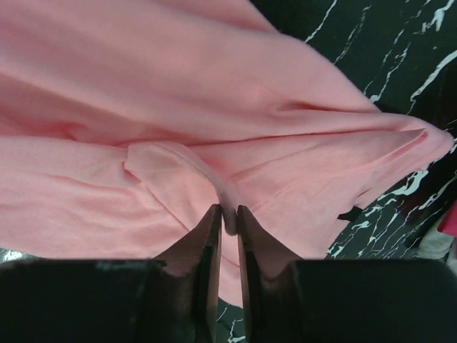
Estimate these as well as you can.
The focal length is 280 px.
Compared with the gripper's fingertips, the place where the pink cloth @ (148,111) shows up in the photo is higher.
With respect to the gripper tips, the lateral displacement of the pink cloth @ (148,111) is 38 millimetres left.
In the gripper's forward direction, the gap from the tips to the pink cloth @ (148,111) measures 29 millimetres.
